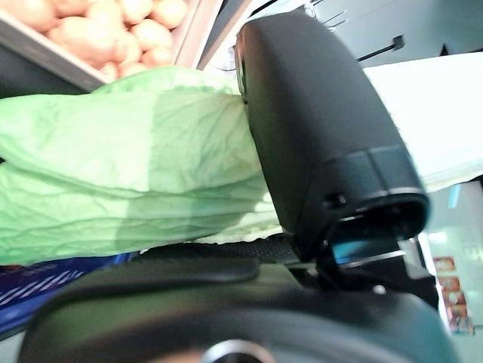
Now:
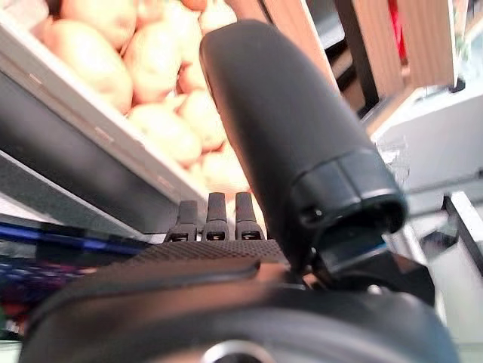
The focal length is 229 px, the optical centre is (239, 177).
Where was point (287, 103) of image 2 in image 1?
moved
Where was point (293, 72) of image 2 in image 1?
moved
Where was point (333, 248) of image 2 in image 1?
on the gripper
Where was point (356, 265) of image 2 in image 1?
on the gripper
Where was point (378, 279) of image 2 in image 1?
on the gripper
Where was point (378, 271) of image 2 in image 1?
on the gripper
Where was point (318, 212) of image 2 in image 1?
on the gripper
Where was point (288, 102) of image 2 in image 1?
moved
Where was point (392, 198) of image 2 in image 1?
on the gripper
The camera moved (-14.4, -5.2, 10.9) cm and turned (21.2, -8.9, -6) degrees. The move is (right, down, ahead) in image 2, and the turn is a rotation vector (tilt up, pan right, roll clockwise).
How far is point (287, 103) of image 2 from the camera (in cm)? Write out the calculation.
In image 1: it moved, so can't triangulate
Estimated depth ≈ 6.2 cm
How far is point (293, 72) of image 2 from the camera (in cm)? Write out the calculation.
In image 1: it moved, so can't triangulate
Estimated depth ≈ 6.7 cm
